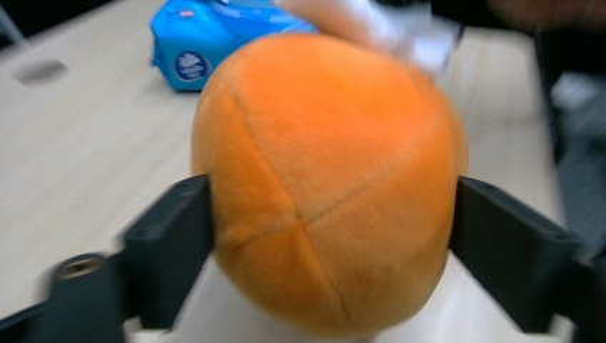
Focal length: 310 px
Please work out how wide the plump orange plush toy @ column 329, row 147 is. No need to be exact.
Best guess: 3 inches.
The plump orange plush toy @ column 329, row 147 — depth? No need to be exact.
3 inches from the camera.
